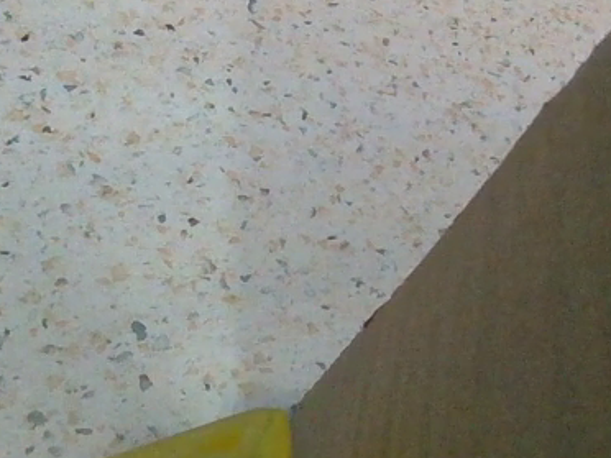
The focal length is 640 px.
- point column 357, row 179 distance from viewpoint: 180 mm
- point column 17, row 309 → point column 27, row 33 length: 74 mm
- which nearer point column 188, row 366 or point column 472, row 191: Point column 188, row 366
